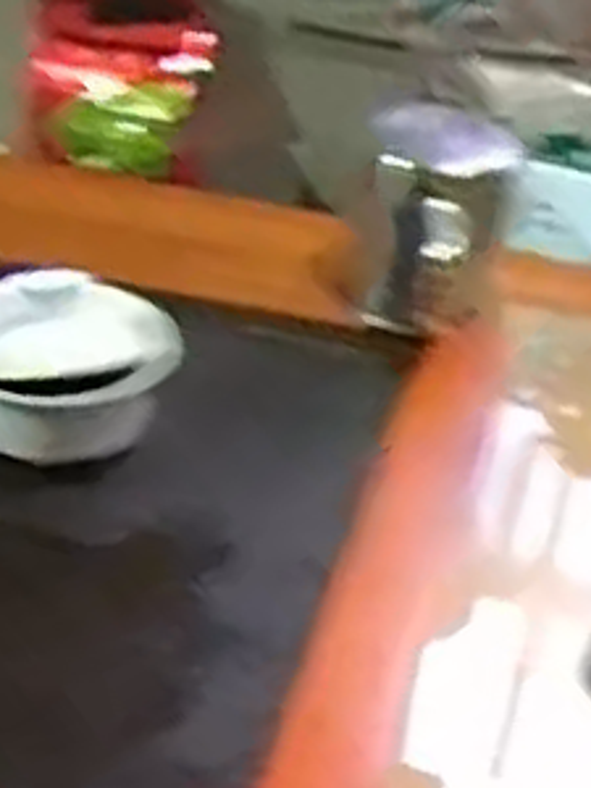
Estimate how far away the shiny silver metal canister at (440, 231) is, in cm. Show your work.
Edges: (429, 102), (429, 334)
Real size ≈ 10.2 cm
Apparent size = 334 - 102 = 232 px
Focal length ≈ 1680 px
Distance = focal length · real size / apparent size = 1680 · 10.2 / 232 = 73.9 cm
